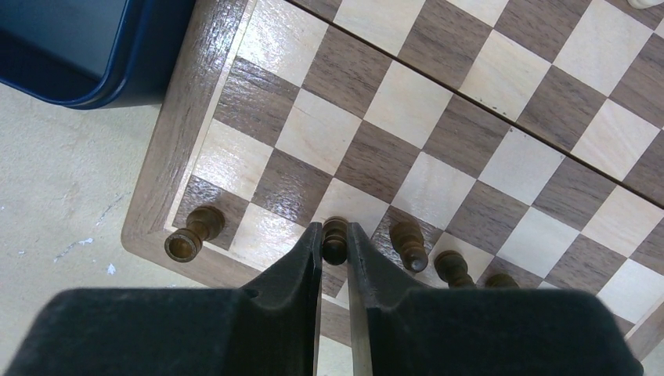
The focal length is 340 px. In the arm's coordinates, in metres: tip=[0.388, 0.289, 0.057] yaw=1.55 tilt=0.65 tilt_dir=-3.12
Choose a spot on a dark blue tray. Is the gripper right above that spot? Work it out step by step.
Dark blue tray: at (88, 50)
Where the gripper would land: (336, 215)
Offset right in the picture ~ -0.123 m
Offset up in the picture ~ 0.078 m
Picture right, in the arm's axes = (cos(yaw), sin(yaw)) = (cos(1.55), sin(1.55)) = (0.021, 1.000)
Picture up, in the arm's axes = (-sin(yaw), cos(yaw)) = (-1.000, 0.021)
Move = offset right * picture right + offset up * picture up = -0.123 * (0.021, 1.000) + 0.078 * (-1.000, 0.021) = (-0.081, -0.121) m
Target = tip + move = (0.388, 0.289) + (-0.081, -0.121) = (0.307, 0.168) m
Length of the move = sqrt((-0.081)**2 + (-0.121)**2) = 0.146 m
Lined up (within 0.02 m)? 0.146 >= 0.02, so no
